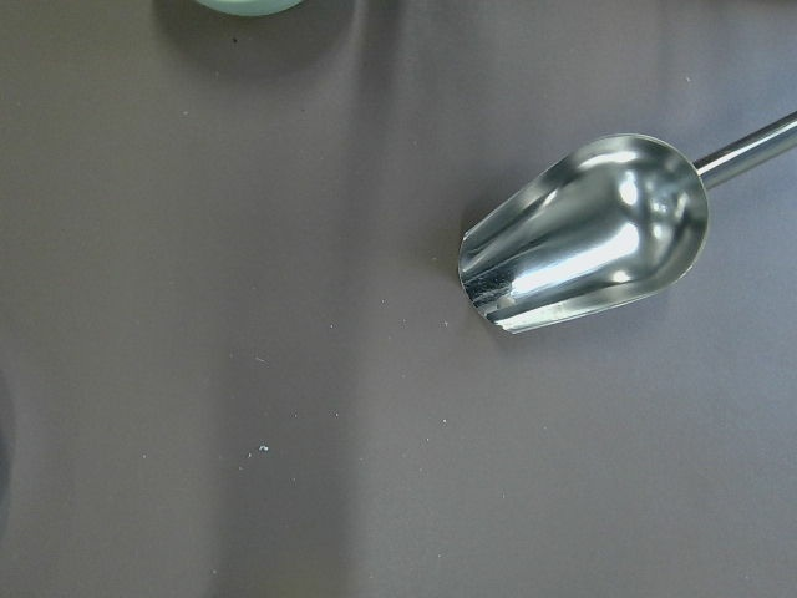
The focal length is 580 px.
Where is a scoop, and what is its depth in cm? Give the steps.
Pixel: (610, 224)
Opposite edges: (610, 138), (658, 291)
Size in the image = sqrt((658 - 610)^2 + (291 - 138)^2) = 160 px
Actual size ≈ 9.6 cm
Depth = focal length * actual size / size in the image = 580 * 9.6 / 160 = 34.8 cm
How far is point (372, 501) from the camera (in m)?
0.374
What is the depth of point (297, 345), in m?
0.378
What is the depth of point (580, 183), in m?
0.348
